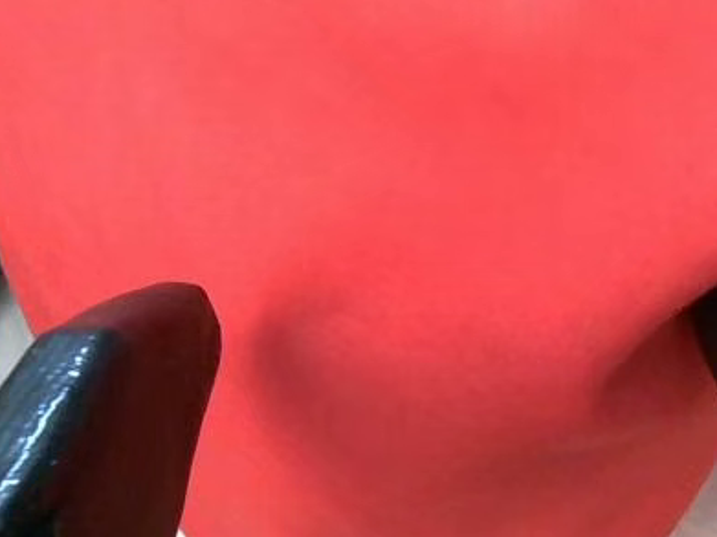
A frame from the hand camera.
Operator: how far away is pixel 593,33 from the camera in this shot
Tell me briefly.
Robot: Along the camera's viewing axis, pixel 593,33 is 3.2 inches out.
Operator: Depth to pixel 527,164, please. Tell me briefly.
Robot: From the lens, pixel 527,164 is about 3.4 inches away.
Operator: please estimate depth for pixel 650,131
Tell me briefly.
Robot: Along the camera's viewing axis, pixel 650,131 is 3.1 inches out.
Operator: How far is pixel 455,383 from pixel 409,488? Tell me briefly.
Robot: Pixel 455,383 and pixel 409,488 sit about 1.0 inches from each other.
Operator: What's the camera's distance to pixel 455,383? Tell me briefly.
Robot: Seen from the camera, pixel 455,383 lies at a depth of 3.7 inches.
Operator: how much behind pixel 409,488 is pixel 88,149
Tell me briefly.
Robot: Taking pixel 409,488 as the reference, pixel 88,149 is farther away by 2.0 inches.
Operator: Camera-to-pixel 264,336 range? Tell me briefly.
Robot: Measured from the camera, pixel 264,336 is 4.6 inches away.
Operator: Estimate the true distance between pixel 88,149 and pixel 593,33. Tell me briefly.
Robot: The Euclidean distance from pixel 88,149 to pixel 593,33 measures 4.4 inches.
